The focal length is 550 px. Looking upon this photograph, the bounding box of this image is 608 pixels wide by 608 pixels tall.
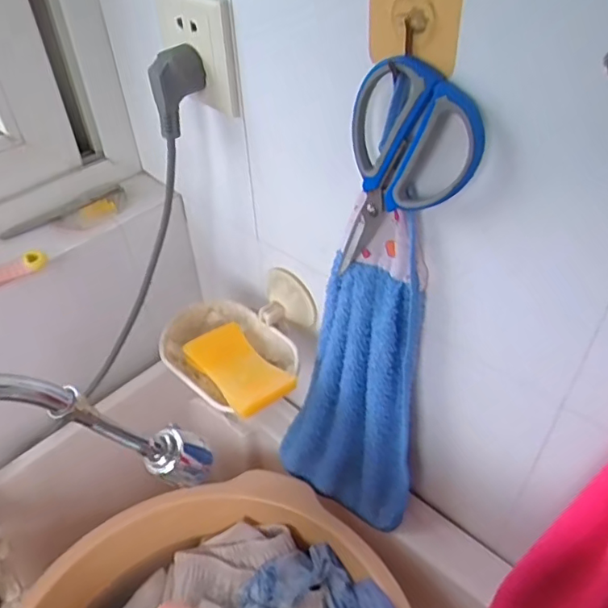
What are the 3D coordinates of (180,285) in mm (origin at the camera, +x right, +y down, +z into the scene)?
(-148, -22, 661)

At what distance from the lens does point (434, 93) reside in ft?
0.99

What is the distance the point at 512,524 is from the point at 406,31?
1.369 feet

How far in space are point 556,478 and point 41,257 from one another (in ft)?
1.56

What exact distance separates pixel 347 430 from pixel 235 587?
21.3 centimetres

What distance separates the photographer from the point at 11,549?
573 mm

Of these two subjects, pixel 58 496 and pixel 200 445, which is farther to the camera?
pixel 58 496

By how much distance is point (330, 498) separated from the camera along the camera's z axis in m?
0.59

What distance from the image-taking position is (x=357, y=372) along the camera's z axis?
1.544 ft

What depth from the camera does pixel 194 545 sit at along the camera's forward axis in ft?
2.01

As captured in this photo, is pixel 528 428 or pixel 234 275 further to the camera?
pixel 234 275

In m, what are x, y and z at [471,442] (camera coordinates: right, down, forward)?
(0.140, 0.116, 0.463)

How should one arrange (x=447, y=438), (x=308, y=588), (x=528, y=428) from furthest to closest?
(x=308, y=588), (x=447, y=438), (x=528, y=428)

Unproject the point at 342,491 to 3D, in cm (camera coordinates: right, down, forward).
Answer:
(4.0, 19.5, 57.2)

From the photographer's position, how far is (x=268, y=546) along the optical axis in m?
0.58

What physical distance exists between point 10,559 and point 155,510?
0.498 feet

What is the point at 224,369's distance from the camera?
1.640ft

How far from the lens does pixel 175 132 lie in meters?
0.47

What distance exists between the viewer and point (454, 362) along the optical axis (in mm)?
426

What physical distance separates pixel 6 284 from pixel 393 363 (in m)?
0.35

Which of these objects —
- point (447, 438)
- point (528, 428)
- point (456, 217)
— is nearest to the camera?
point (456, 217)

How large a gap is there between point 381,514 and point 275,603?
0.14 meters

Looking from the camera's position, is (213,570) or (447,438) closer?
(447,438)
